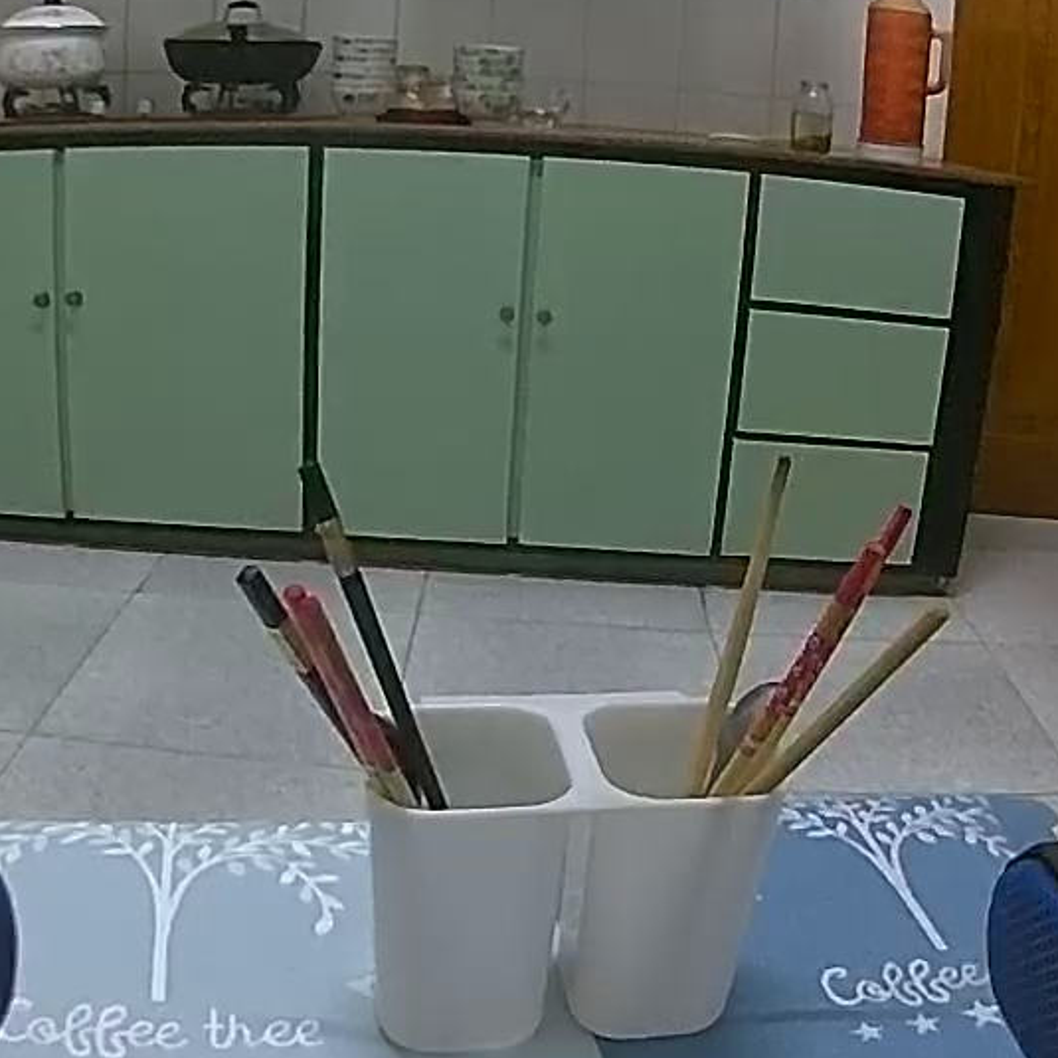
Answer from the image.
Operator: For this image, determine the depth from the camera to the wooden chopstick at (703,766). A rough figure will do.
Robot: Roughly 0.44 m from the viewpoint.
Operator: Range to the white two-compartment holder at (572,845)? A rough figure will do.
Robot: Estimated at 0.41 m.
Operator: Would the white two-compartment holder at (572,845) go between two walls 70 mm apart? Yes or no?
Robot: no
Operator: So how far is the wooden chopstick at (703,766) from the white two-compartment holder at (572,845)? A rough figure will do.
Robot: ~0.06 m
